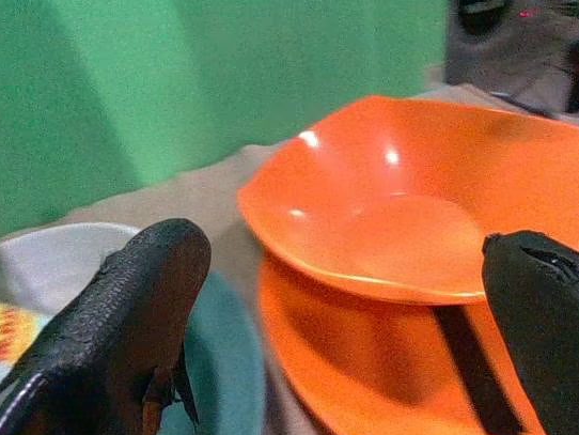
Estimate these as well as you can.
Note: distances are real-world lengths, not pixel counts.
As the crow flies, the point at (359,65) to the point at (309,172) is 17 centimeters.
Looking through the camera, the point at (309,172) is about 30 centimeters away.
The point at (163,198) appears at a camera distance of 39 centimeters.
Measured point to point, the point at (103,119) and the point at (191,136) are 7 centimeters apart.
